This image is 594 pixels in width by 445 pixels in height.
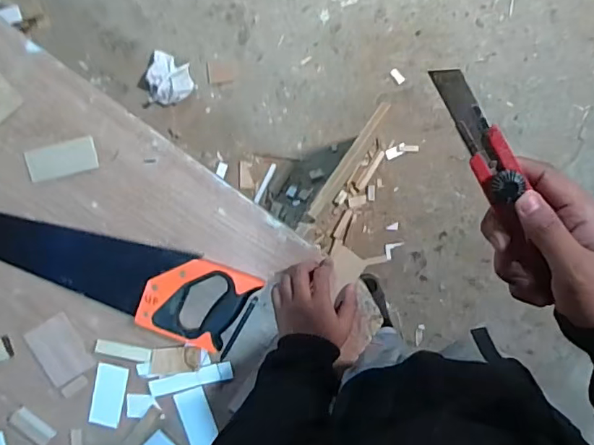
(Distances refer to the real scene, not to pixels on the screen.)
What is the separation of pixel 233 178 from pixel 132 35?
0.490 metres

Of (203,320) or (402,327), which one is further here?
(402,327)

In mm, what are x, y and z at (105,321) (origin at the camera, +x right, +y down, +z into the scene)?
(-269, 143, 737)

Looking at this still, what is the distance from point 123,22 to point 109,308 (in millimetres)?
1054

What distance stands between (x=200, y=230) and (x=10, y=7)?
1220 millimetres

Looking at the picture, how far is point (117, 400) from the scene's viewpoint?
0.734 meters

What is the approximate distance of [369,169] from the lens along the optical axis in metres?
1.435

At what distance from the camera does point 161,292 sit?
2.320 feet

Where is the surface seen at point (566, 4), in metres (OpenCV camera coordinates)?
(0.731, -0.584, 1.379)

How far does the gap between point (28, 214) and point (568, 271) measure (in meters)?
0.697

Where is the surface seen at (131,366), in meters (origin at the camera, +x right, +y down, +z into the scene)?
(-0.235, 0.208, 0.733)

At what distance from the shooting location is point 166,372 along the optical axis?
720 millimetres

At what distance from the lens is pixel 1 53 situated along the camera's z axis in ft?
2.435

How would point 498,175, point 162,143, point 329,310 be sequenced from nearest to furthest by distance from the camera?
point 498,175 < point 329,310 < point 162,143

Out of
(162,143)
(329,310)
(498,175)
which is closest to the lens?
(498,175)

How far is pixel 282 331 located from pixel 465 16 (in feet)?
3.716

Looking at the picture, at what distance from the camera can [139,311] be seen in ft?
2.323

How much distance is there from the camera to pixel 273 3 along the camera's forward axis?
1465mm

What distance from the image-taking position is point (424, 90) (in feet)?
4.670

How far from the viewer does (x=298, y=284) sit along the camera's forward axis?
2.169 feet

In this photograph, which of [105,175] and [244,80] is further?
[244,80]

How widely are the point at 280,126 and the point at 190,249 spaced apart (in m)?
0.824

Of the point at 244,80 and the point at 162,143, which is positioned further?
the point at 244,80
